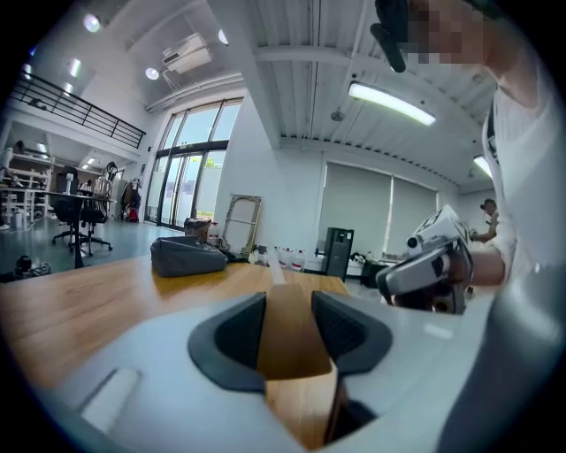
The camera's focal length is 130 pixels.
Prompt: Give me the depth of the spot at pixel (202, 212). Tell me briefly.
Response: 3.26 m, roughly.

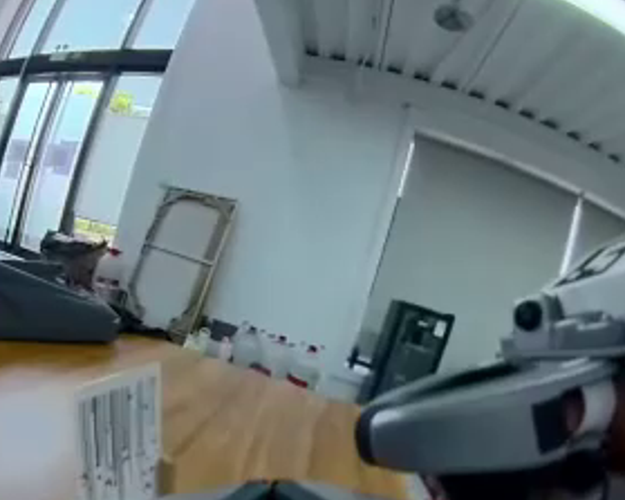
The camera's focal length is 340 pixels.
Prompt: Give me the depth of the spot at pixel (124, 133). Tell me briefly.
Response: 3.37 m, roughly.

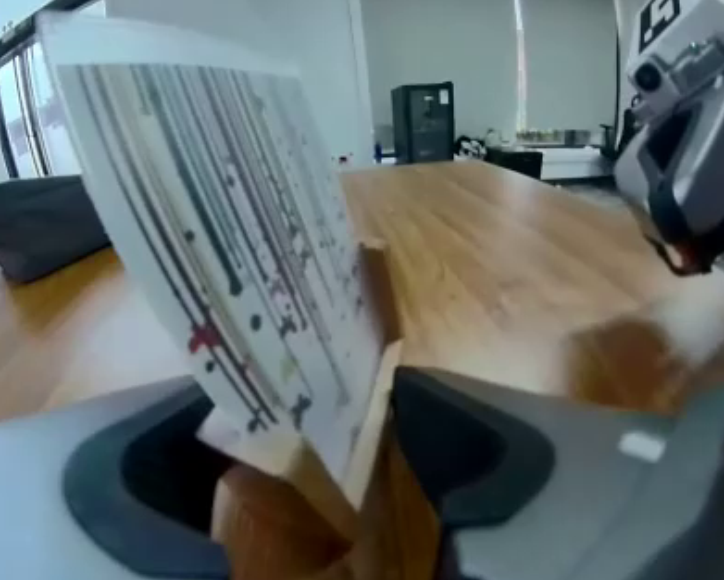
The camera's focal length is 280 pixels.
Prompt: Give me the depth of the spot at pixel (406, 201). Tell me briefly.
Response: 0.35 m, roughly.

